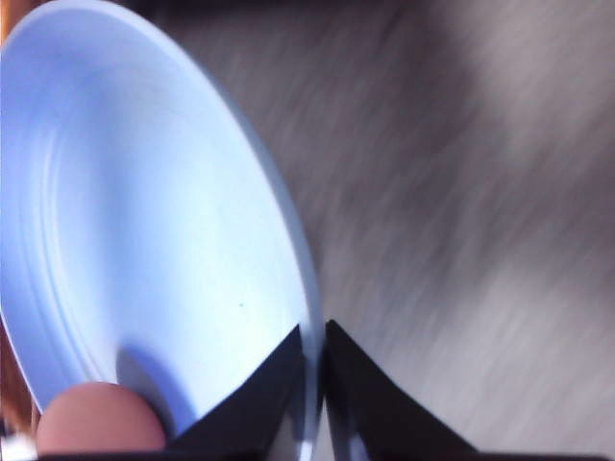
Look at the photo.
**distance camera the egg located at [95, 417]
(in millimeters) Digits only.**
179

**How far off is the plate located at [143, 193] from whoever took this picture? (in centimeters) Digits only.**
17

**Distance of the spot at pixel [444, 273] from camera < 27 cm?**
Yes

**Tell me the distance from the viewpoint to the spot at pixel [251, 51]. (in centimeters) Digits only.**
20

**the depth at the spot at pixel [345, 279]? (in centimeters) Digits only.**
18

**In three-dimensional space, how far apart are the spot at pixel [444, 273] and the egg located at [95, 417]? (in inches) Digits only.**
6

